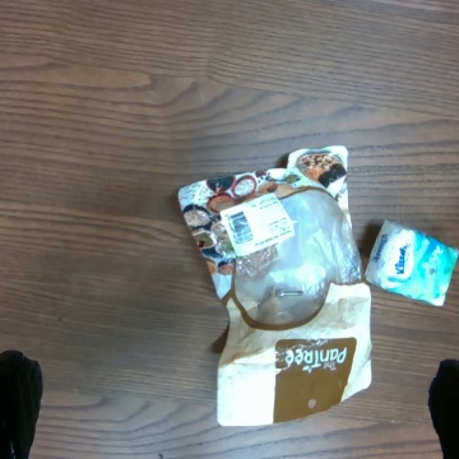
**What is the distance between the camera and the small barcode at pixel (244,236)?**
~0.315 meters

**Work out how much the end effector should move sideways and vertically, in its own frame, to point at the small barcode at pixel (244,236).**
right 0.009 meters, down 0.071 meters

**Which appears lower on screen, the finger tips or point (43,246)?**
the finger tips

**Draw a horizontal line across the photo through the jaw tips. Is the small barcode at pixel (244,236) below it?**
no

